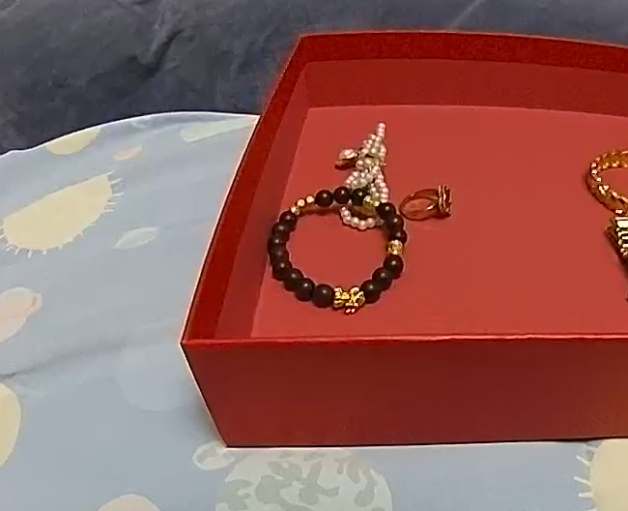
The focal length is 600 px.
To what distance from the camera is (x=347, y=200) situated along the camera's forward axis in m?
0.266

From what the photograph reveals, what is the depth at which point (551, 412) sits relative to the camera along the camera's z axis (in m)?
0.159

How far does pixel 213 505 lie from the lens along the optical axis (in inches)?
6.54

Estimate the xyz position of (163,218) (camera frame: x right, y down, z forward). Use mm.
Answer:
(-73, -20, 284)

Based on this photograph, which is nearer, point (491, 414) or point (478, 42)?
point (491, 414)

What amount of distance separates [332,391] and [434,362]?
1.16 inches

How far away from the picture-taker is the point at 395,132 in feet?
1.073

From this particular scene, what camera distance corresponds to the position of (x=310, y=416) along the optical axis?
0.168m

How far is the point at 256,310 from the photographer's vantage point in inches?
8.95

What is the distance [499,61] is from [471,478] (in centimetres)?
25.1

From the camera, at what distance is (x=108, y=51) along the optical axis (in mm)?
752

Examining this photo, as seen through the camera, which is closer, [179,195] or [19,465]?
[19,465]

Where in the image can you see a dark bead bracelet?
(333, 254)

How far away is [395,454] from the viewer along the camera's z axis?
0.566 feet

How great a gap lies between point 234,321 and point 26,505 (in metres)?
0.095

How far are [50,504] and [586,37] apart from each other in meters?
0.754

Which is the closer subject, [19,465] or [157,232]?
[19,465]

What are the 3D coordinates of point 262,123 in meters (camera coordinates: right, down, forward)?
(-0.023, -0.055, 0.247)
